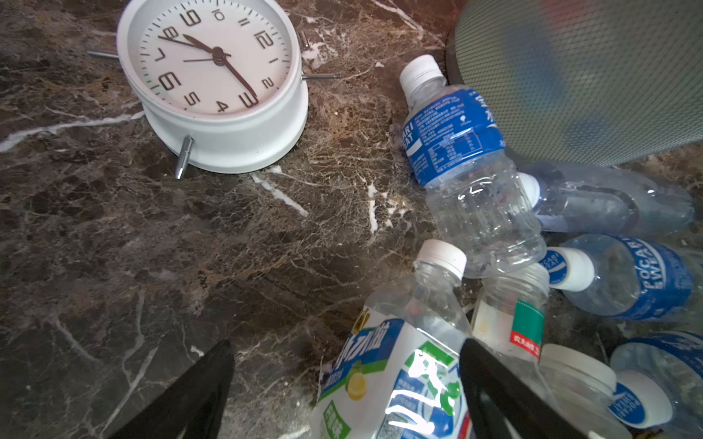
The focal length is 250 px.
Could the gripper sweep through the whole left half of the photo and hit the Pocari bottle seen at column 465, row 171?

no

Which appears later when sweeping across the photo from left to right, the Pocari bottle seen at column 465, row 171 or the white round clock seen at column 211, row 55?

the Pocari bottle

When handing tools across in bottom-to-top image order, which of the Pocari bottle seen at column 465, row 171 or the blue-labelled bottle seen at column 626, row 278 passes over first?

the blue-labelled bottle

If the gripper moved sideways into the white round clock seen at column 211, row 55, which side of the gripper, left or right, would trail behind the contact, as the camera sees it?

right

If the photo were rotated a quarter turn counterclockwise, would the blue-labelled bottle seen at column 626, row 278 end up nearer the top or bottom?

top

